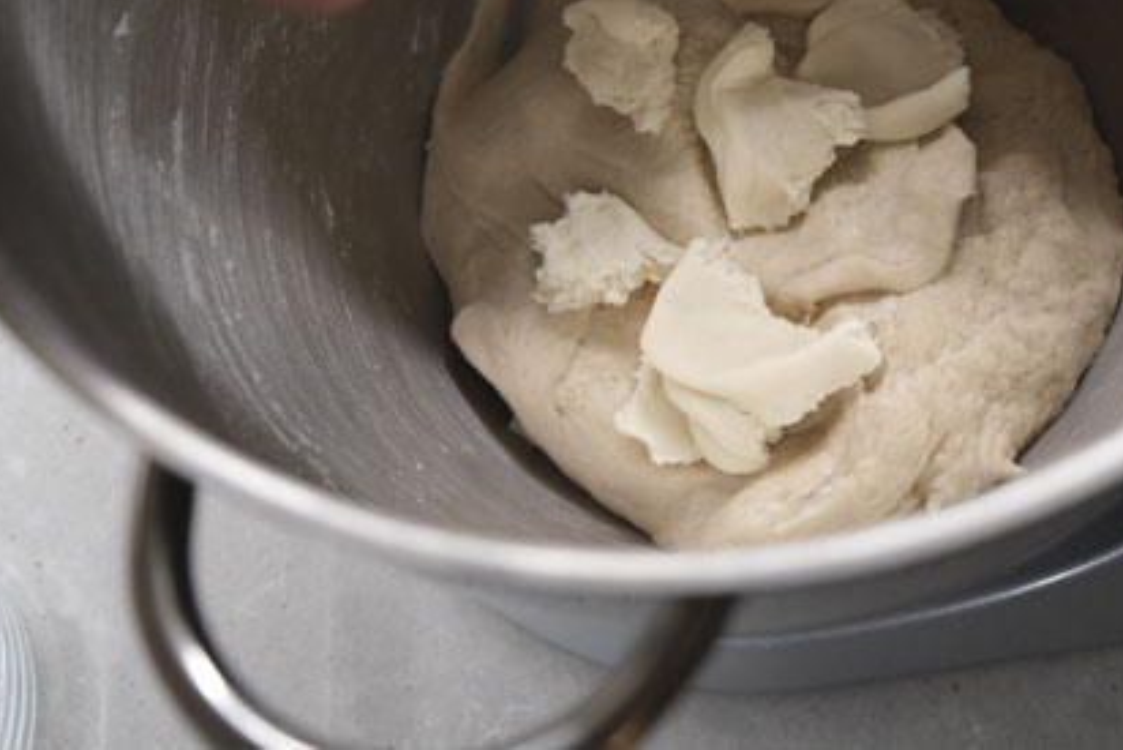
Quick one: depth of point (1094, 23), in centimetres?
52.5 cm
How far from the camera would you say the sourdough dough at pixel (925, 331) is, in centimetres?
47.7 cm
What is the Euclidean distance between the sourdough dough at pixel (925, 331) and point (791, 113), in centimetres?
5.6 cm
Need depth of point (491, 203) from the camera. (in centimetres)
49.9 cm
